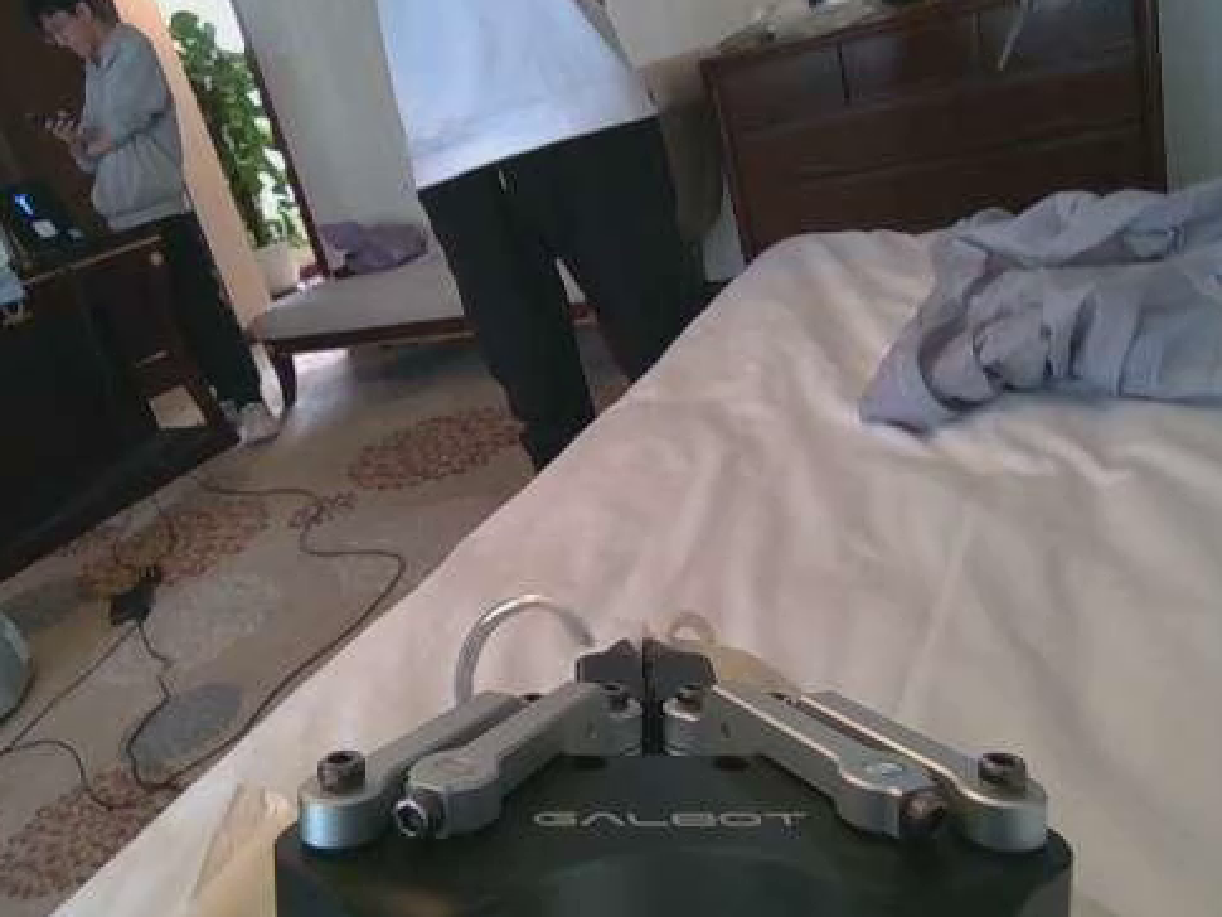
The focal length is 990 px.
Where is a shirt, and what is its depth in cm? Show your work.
Pixel: (137, 190)
Edges: (109, 33), (140, 222)
Size in the image = √((140 − 109)² + (222 − 33)²) = 192 px
Real size ≈ 62.7 cm
Depth = focal length × real size ÷ size in the image = 990 × 62.7 ÷ 192 = 323.3 cm
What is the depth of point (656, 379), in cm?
113.4
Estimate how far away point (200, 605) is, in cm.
238.9
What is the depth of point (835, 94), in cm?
272.0
